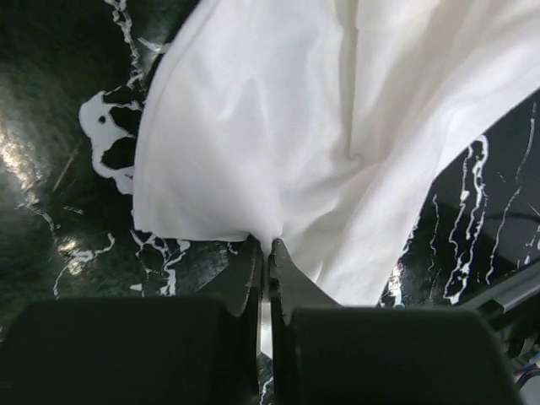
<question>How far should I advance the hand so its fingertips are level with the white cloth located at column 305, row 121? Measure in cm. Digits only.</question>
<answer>3.3</answer>
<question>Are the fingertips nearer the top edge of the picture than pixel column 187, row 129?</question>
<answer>no</answer>
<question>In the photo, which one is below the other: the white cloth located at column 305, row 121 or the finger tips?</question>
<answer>the finger tips</answer>
